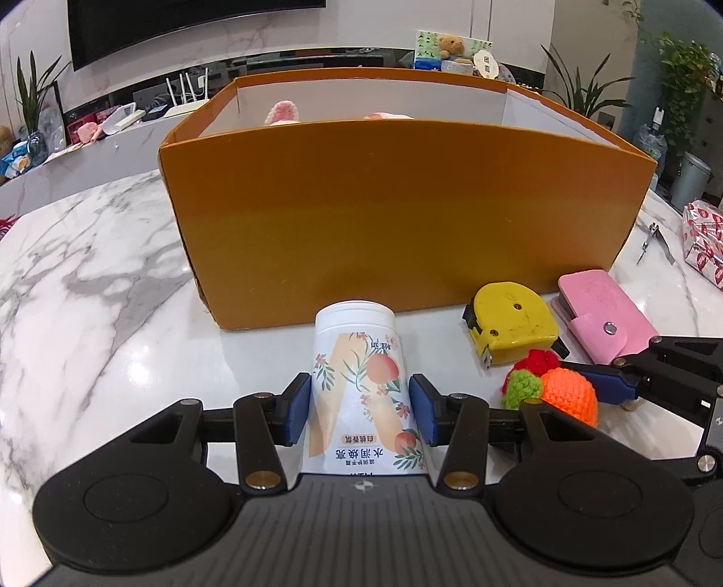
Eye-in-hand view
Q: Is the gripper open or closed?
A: Partly open, around a bottle
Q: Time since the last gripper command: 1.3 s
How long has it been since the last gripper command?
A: It has been 1.3 s since the last gripper command.
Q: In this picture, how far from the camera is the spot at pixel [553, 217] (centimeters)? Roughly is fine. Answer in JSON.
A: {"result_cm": 17}
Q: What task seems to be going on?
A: Picking up a white bottle, perhaps to put it in the box
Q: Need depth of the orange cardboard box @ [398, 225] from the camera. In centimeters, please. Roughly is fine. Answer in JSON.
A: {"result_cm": 16}
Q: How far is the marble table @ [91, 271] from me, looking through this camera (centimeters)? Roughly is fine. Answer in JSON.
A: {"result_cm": 24}
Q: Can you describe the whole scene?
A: A black gripper with blue pads is at a white bottle with a fruit and leaf design on a marble-patterned table. Behind the bottle is a large open orange-brown box, with a yellow tape measure, a pink snap-fastened case and an orange crocheted item to the right. Plants, a dark screen and a cluttered shelf are in the background.
